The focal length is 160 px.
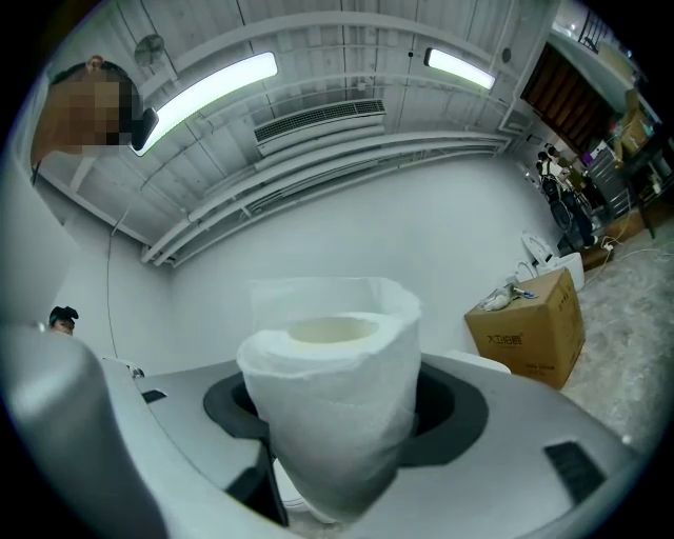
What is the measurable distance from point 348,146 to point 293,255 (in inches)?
48.25

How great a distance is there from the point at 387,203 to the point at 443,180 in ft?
3.344

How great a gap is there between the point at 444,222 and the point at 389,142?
1.146 meters

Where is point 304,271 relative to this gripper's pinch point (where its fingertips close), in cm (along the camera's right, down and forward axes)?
(-32.4, -4.6, 141.3)

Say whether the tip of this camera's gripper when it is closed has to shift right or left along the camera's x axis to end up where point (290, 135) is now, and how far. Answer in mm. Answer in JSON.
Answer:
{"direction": "left", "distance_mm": 431}

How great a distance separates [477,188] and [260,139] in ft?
9.156

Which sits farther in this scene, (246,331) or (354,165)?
(354,165)

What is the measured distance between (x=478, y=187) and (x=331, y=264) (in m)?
2.453

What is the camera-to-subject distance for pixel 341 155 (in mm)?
1507

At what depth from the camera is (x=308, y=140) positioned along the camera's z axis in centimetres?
128.8

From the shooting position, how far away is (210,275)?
158.5 centimetres

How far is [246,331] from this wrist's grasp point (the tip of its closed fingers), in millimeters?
1652

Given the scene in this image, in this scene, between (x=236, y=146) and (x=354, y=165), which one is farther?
(x=354, y=165)

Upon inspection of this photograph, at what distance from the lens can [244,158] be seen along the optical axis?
131.7cm

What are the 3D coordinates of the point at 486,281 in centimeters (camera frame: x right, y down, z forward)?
(160.7, 12.3, 137.7)

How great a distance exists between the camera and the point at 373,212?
167.5 centimetres

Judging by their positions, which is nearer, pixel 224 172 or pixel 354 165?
pixel 224 172

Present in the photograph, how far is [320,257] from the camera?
1.551 meters

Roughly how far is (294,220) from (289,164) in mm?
594

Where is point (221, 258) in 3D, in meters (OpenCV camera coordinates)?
(-1.388, -0.141, 1.634)

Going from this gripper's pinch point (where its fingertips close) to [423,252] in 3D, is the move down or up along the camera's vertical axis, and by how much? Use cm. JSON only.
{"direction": "up", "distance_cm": 23.9}

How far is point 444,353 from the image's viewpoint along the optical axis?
1223 mm

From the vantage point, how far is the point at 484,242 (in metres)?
1.504

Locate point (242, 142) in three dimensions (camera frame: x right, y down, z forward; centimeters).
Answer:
(-93.7, -124.5, 116.1)

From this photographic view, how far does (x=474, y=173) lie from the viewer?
72.64 inches
